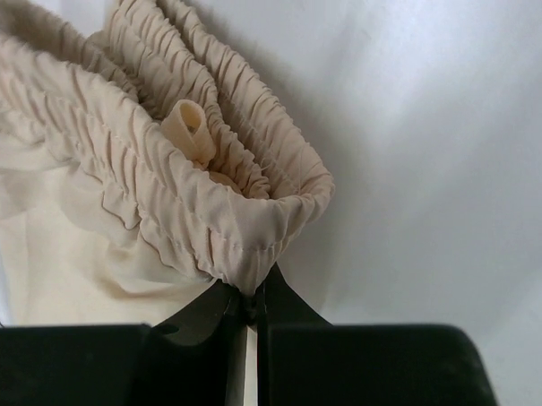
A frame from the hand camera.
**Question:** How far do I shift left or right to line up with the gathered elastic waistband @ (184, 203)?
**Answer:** left 2.3 cm

